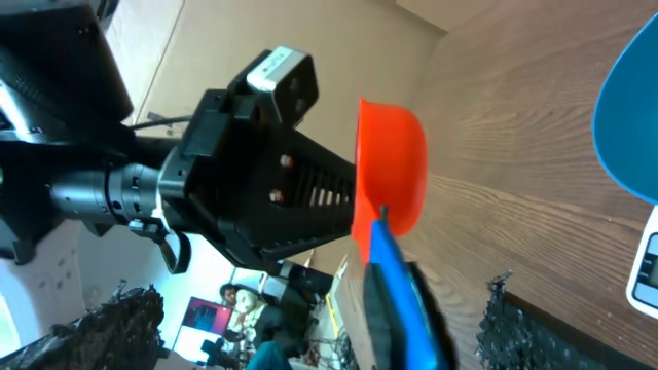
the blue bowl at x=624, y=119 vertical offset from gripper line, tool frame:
1.2 centimetres up
